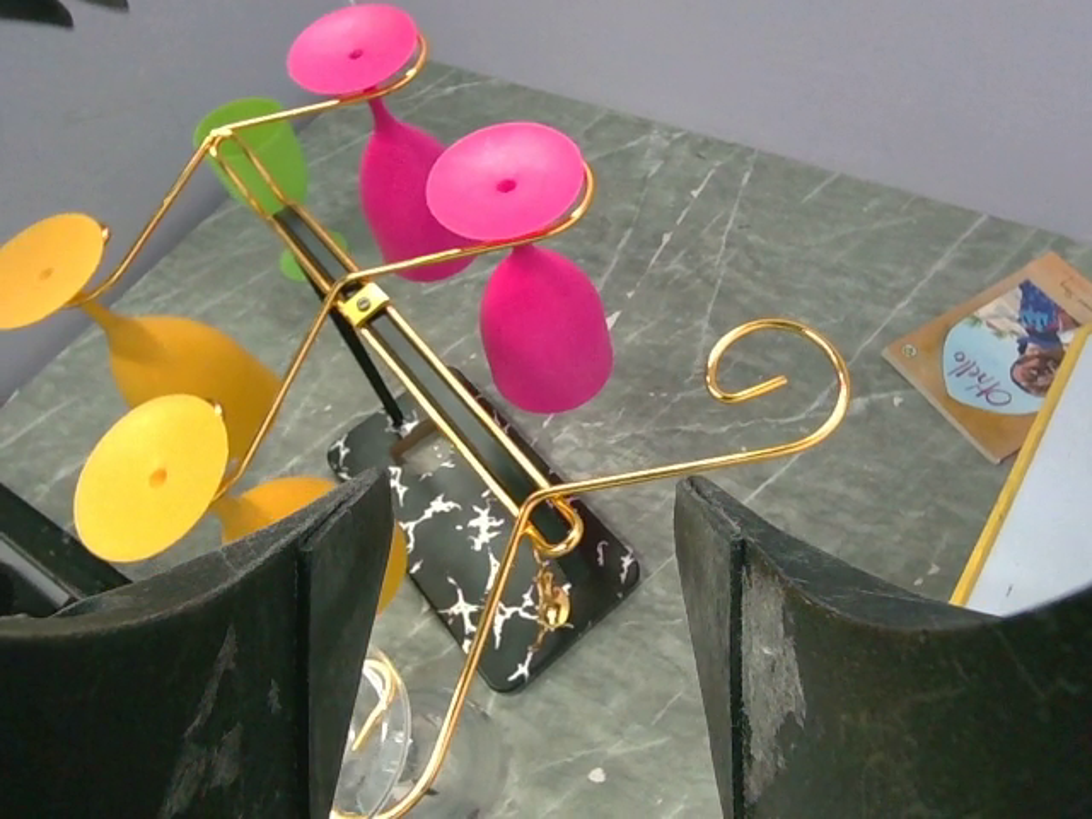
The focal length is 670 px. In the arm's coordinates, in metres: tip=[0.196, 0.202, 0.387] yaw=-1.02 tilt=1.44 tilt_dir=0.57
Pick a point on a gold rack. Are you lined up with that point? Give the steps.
Gold rack: pixel (354, 294)
Going straight down, the gripper lands at: (623, 711)
Gap right in the picture ≈ -0.109 m
Gap up in the picture ≈ 0.149 m
Picture right, in the arm's axes = (cos(yaw), sin(yaw)) = (cos(-1.02), sin(-1.02)) = (0.523, -0.852)
Picture up, in the arm's axes = (-sin(yaw), cos(yaw)) = (0.852, 0.523)
Move = gap right * picture right + gap up * picture up = -0.109 * (0.523, -0.852) + 0.149 * (0.852, 0.523) = (0.070, 0.171) m
New position = tip + move = (0.196, 0.202) + (0.070, 0.171) = (0.266, 0.373) m
Distance to move = sqrt(0.070^2 + 0.171^2) = 0.185 m
Lined up (within 0.02 m)? 0.185 >= 0.02, so no
